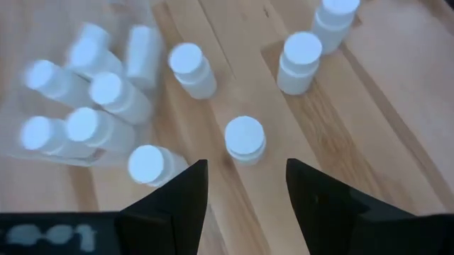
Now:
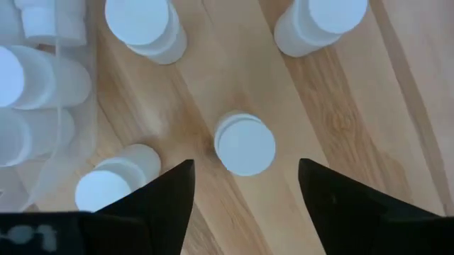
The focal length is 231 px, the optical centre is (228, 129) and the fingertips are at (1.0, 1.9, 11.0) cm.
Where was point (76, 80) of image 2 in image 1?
[144, 105]
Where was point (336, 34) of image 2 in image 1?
[306, 65]
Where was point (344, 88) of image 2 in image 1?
[335, 118]
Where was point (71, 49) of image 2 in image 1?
[146, 90]
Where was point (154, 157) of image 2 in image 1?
[184, 161]
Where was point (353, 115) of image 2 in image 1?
[347, 140]
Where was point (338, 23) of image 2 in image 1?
[303, 56]
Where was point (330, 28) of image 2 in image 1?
[298, 61]
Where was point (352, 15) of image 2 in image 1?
[311, 50]
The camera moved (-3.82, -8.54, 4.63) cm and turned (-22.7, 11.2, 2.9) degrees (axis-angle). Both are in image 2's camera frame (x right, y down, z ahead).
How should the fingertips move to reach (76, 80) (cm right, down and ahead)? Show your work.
Match in image 1: (144, 105)
Lens distortion: small
Without the rotation = (144, 105) rotated by (22.7, -11.2, -2.9) degrees = (67, 1)
Parallax in y = 1 − 80 = -79 px
Pixels from centre = 1 − 129 = -128 px
Depth = (focal length × move down − pixels from centre × move ahead) ÷ parallax = (231 × (-8.54) − (-128) × 4.63) ÷ (-79) = (-1972.74 − (-592.64)) ÷ (-79) = -1380.1 ÷ (-79) = 17.5 cm
Right of the camera ≈ -11.7 cm
Down from the camera ≈ -3.8 cm
From the fingertips = (right, down, depth) − fingertips = (-11.7, -3.8, 17.5) − (1.0, 1.9, 11.0) = (-12.7, -5.7, 6.5) cm
Is that point where the fingertips would close? no
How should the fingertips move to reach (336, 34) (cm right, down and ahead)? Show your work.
Match in image 1: (306, 65)
Lens distortion: small
Without the rotation = (306, 65) rotated by (22.7, -11.2, -2.9) degrees = (263, -50)
Parallax in y = -50 − 34 = -84 px
Pixels from centre = -50 − 129 = -179 px
Depth = (focal length × move down − pixels from centre × move ahead) ÷ parallax = (231 × (-8.54) − (-179) × 4.63) ÷ (-84) = (-1972.74 − (-828.77)) ÷ (-84) = -1143.97 ÷ (-84) = 13.6 cm
Right of the camera = (x − centre x) × depth ÷ focal length = (336 − 228) × 13.6 ÷ 231 = 6.4 cm
Down from the camera = (y − centre y) × depth ÷ focal length = (34 − 129) × 13.6 ÷ 231 = -5.6 cm
From the fingertips = (right, down, depth) − fingertips = (6.4, -5.6, 13.6) − (1.0, 1.9, 11.0) = (5.4, -7.5, 2.6) cm
Is that point where the fingertips would close? no
